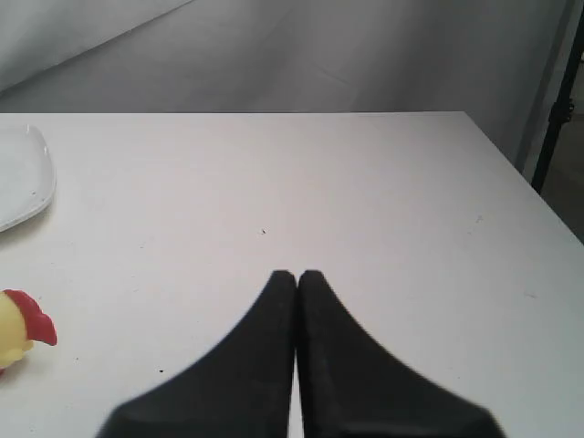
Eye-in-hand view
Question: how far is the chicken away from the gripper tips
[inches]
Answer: 9.3 in

